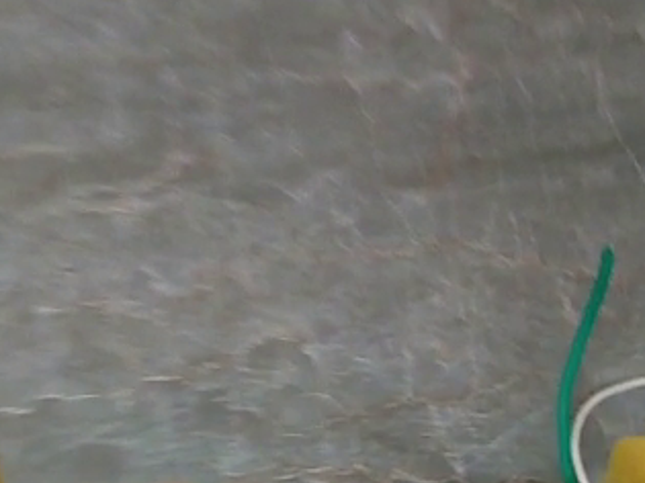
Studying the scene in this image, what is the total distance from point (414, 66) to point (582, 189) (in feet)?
0.189

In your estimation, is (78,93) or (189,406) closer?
(189,406)

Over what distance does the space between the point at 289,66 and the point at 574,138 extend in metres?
0.084

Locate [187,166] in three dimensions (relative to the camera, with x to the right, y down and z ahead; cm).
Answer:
(-4.1, -2.3, 24.1)

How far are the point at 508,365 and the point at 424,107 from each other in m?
0.074

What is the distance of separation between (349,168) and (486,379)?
68mm

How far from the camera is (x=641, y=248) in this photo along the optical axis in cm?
20.5

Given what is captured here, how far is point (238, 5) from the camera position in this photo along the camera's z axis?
0.245m

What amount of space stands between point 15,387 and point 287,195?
102mm

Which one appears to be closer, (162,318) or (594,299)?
(594,299)

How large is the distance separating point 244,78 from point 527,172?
8.8 cm

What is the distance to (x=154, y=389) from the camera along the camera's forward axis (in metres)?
0.232

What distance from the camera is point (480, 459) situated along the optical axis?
20.7 centimetres

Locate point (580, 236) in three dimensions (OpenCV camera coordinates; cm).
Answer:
(6.7, -0.2, 20.9)

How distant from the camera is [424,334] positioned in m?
0.216

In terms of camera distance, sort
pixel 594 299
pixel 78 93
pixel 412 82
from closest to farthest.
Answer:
1. pixel 594 299
2. pixel 412 82
3. pixel 78 93

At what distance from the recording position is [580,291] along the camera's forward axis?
0.207 m

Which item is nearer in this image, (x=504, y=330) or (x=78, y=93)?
(x=504, y=330)

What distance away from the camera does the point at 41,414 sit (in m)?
0.240

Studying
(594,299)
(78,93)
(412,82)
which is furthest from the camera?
(78,93)

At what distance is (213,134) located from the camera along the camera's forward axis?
0.240m

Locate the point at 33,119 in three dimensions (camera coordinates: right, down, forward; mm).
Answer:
(-95, -40, 258)

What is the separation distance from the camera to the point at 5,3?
0.268 meters
